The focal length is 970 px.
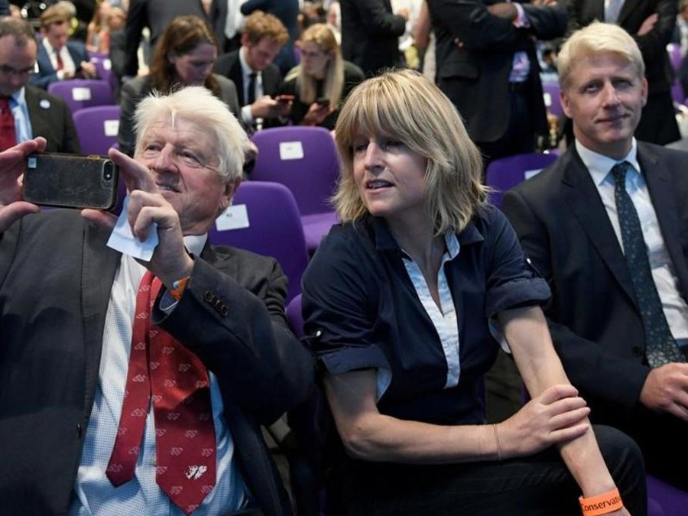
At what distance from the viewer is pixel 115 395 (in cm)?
171

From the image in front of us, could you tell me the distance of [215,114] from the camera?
2.00 m

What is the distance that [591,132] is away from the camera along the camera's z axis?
248 cm

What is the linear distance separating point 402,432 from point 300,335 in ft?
1.32

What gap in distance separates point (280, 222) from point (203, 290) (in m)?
1.48

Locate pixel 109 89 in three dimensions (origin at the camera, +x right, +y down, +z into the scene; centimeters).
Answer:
(-158, -114, 655)

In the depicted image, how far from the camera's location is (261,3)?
240 inches

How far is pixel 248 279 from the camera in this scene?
1948 mm

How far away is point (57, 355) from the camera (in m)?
1.67

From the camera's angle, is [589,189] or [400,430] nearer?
[400,430]

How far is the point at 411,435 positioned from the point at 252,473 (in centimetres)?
30

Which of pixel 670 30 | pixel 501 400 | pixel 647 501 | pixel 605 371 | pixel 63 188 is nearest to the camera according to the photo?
pixel 63 188

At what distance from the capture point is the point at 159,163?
6.34ft

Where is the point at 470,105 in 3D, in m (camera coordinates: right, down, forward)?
(0.54, -0.65, 4.16)

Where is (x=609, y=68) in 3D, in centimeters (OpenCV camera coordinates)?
(69, -49, 251)

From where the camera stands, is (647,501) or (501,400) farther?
(501,400)

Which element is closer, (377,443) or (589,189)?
(377,443)

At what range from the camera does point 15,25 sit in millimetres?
3865

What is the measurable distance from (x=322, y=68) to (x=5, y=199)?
3.68 metres

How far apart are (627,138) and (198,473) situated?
1.43 m

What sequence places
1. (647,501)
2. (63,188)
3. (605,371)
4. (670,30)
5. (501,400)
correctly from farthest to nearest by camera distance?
(670,30)
(501,400)
(605,371)
(647,501)
(63,188)

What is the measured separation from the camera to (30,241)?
5.88 feet

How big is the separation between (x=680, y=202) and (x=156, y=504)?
1522 millimetres
